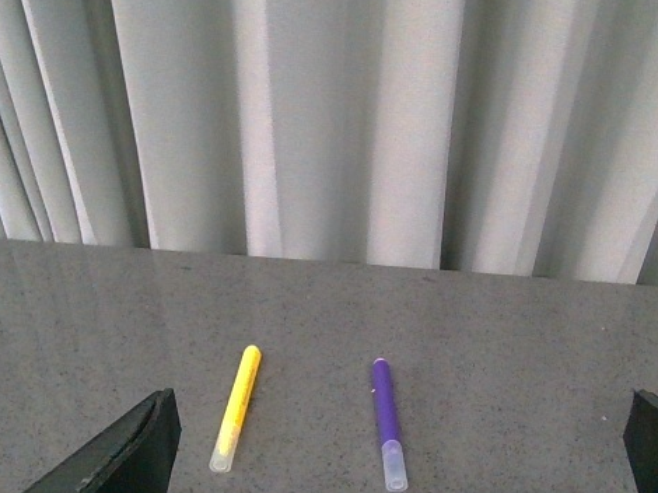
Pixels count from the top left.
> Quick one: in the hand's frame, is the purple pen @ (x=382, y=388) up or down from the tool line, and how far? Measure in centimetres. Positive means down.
+23.0
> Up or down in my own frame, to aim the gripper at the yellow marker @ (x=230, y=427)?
down
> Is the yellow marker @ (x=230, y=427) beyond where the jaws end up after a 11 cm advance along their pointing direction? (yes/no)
Yes
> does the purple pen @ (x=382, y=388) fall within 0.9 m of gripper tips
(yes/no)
Yes
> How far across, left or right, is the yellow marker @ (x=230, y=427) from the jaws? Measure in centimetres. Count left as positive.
+9.4
